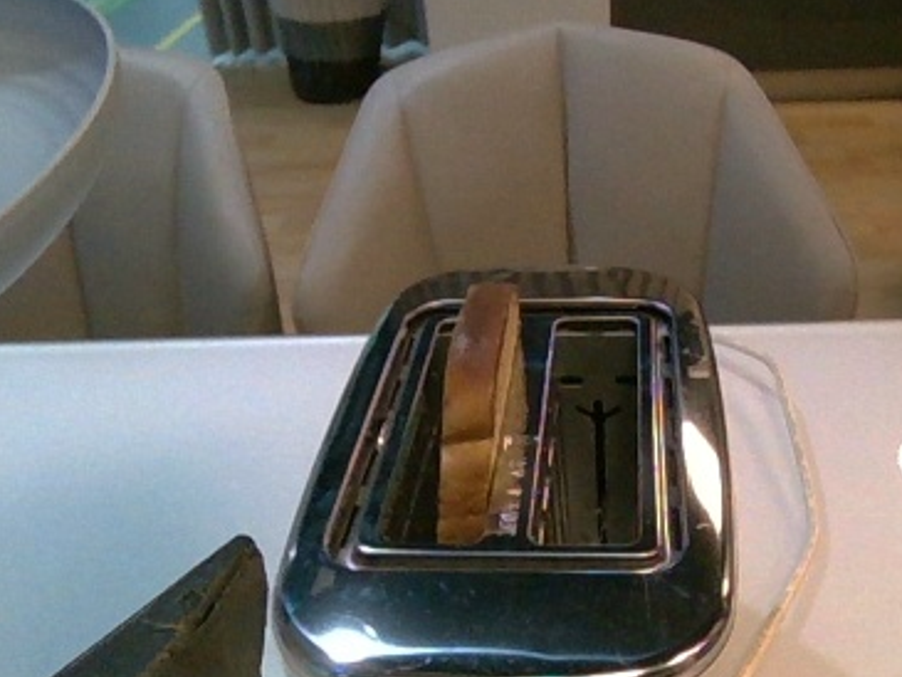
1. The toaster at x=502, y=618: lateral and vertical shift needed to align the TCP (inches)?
left 1.3 in, then down 5.8 in
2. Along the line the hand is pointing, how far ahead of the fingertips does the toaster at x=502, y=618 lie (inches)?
about 5.6 in
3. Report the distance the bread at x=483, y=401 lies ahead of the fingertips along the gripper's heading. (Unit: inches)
about 8.5 in
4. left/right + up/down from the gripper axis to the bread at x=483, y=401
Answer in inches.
left 1.8 in, then down 4.6 in
